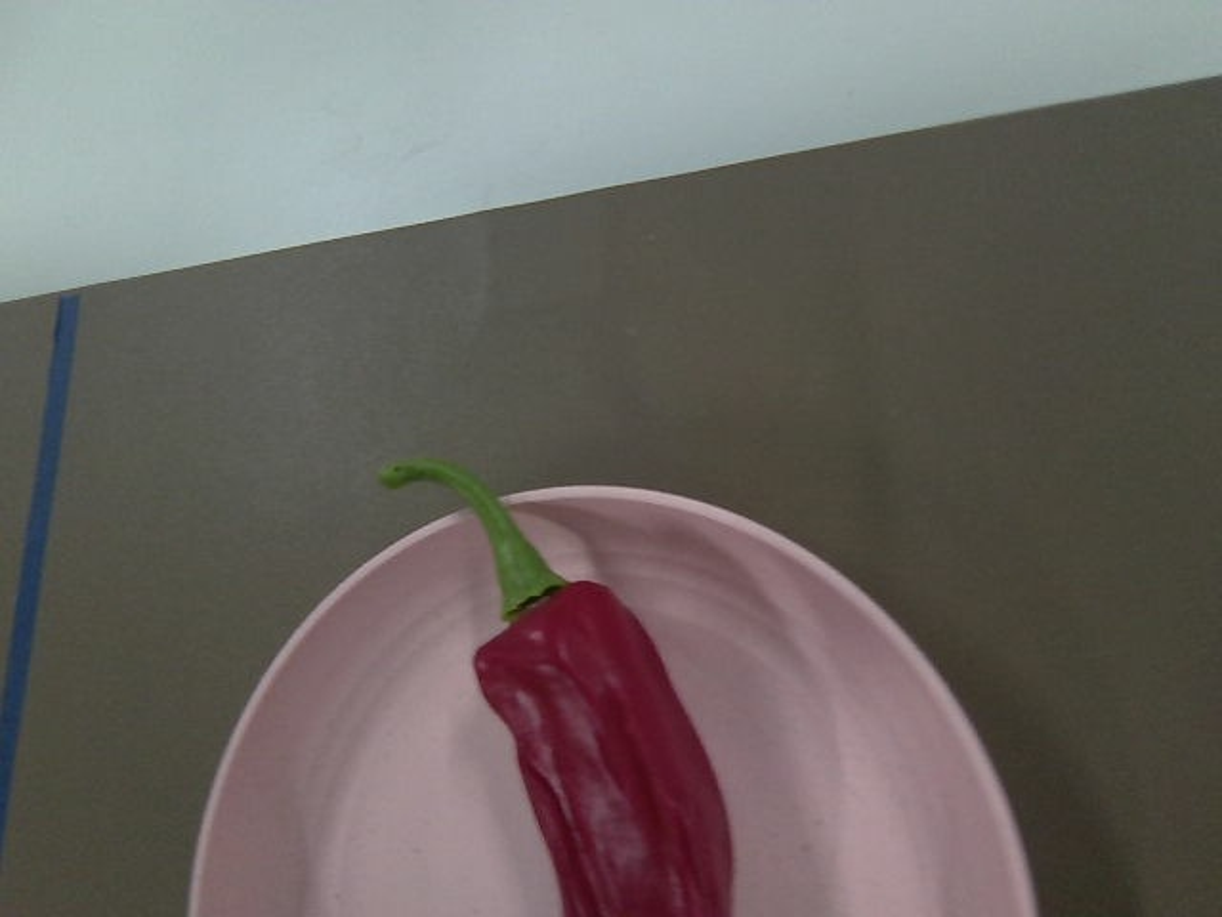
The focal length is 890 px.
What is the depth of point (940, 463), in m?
0.22
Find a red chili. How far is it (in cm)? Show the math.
Location: (613, 763)
Edge pixels: (500, 716), (655, 651)
Span in pixels = √((655 - 500)² + (716 - 651)²) = 168 px
Physical span ≈ 3.5 cm
Distance = focal length × physical span / span in pixels = 890 × 3.5 / 168 = 18.5 cm
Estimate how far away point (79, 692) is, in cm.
29.2
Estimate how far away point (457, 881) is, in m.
0.23
